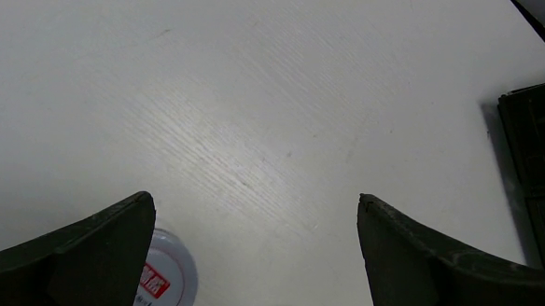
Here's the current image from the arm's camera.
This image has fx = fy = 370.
Relative to the gripper, the red logo at pixel <153, 282> is on the left.
